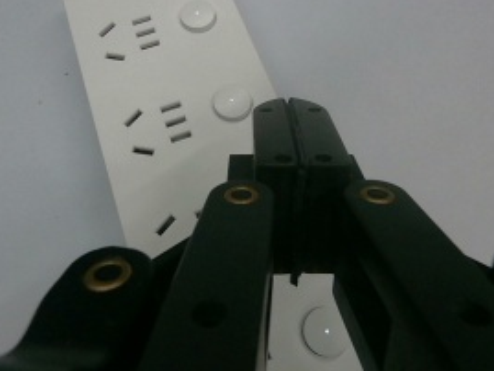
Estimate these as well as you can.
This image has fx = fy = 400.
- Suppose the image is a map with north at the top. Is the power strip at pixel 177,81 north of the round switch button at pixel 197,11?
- no
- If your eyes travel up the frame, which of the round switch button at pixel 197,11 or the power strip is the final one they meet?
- the round switch button
